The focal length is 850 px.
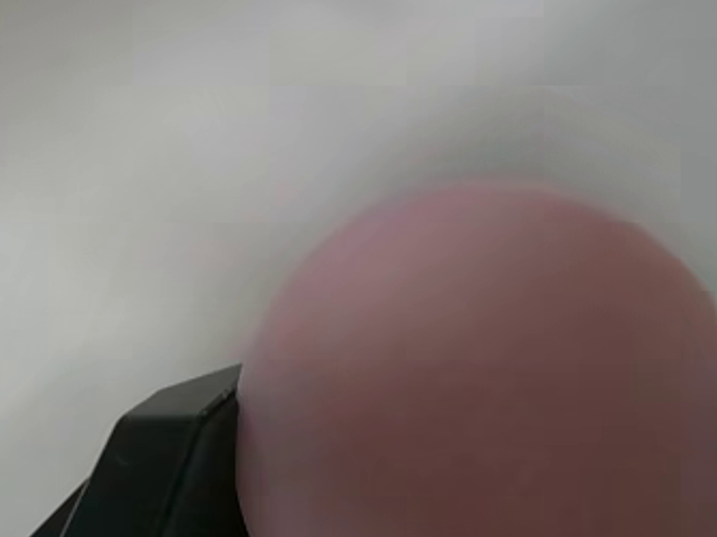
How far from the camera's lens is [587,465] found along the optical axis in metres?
0.072

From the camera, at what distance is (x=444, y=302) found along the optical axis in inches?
3.08

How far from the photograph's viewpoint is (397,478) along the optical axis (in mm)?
72

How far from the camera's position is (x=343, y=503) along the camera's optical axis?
0.239ft

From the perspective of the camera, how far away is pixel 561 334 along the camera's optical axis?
76mm

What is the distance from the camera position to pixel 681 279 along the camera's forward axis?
0.271 feet

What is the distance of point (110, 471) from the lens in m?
0.069

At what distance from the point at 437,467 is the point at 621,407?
0.057ft

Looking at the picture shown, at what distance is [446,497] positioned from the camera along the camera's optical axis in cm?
7.2

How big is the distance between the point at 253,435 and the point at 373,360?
1.4cm

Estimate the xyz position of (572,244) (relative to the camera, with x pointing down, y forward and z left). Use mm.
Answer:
(-2, 81, -21)

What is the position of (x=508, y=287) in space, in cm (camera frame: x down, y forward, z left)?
(0.2, 7.8, -1.4)

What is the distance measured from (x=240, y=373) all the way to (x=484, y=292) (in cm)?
2.8

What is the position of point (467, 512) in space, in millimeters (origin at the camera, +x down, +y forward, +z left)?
(21, 71, -9)

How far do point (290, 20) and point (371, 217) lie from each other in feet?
0.302

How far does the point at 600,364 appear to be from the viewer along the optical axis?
75 millimetres

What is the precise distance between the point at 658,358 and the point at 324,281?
3.3 centimetres
